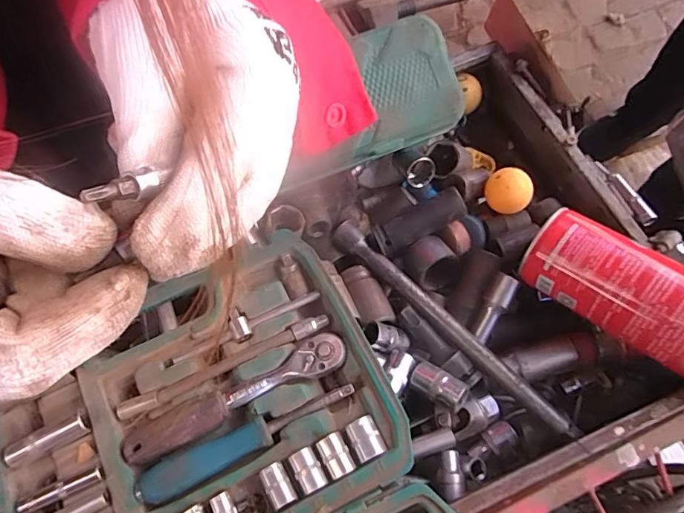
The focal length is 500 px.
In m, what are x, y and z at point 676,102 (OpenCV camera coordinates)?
(0.727, -0.333, 1.099)

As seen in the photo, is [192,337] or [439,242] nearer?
[192,337]

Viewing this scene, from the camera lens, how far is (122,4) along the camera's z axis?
191 mm

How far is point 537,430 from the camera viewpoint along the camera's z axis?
370 mm

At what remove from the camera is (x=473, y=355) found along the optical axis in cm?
38.3

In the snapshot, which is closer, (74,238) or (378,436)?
(74,238)

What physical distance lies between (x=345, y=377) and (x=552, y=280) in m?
0.17

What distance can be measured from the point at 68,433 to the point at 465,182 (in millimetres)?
358

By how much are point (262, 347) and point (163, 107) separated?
0.20m

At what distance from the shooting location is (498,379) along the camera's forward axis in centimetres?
37.9

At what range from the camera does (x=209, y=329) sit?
0.35m

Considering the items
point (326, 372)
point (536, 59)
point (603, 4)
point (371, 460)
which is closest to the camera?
point (371, 460)

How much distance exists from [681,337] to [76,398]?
39.9 cm

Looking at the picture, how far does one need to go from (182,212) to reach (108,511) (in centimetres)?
22.9

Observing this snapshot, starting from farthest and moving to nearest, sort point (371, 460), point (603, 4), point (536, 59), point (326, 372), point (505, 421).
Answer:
1. point (603, 4)
2. point (536, 59)
3. point (505, 421)
4. point (326, 372)
5. point (371, 460)

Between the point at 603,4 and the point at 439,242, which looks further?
the point at 603,4

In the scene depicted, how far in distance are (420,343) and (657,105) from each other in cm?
105.7

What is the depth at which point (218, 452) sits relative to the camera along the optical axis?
12.09 inches

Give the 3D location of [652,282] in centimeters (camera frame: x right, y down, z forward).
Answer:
(20.6, 1.7, 33.1)

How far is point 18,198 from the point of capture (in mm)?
158

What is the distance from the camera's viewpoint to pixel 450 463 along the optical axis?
13.96 inches

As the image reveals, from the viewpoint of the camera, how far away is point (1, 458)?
304 mm

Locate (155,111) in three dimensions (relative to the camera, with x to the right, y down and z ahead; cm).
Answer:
(-6.9, -5.3, 18.4)
